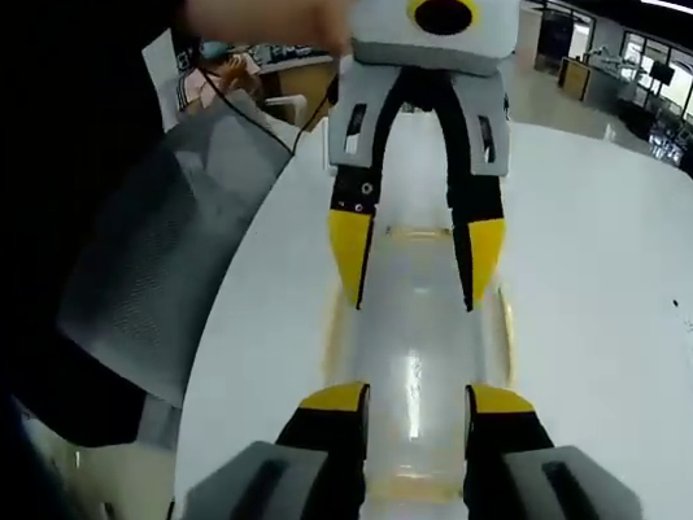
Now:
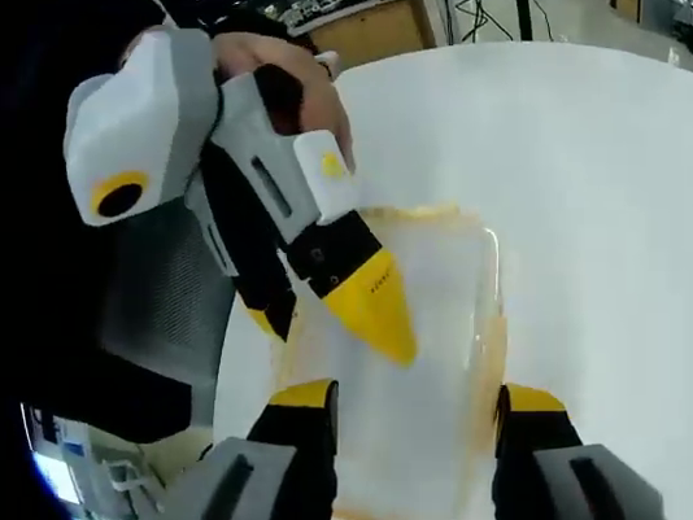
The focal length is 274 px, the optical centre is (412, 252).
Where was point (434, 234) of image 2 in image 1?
[419, 259]
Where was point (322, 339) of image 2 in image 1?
[319, 343]
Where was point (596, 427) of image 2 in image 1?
[568, 399]
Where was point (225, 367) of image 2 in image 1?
[195, 374]
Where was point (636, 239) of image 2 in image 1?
[573, 268]
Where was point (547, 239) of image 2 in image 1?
[507, 267]
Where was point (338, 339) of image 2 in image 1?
[336, 342]
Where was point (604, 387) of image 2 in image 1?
[566, 368]
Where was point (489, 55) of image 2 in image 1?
hidden
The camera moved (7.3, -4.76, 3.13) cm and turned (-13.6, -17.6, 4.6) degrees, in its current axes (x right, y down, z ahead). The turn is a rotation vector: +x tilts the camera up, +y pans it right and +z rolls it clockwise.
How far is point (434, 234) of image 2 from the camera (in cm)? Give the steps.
In image 1: (419, 259)
Lens distortion: small
Without the rotation = (419, 259) rotated by (13.6, 17.6, -4.6) degrees = (506, 187)
Shift in x = 506 − 434 = 72 px
Pixels from centre = 506 − 412 = 94 px
Depth = (focal length × move right − pixels from centre × move ahead) / shift = (274 × 7.3 − 94 × 3.13) / 72 = (2000.2 − 294.22) / 72 = 1705.98 / 72 = 23.7 cm
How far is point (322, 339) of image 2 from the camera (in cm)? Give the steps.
In image 1: (319, 343)
Lens distortion: too large to triangulate
Depth ≈ 21.9 cm
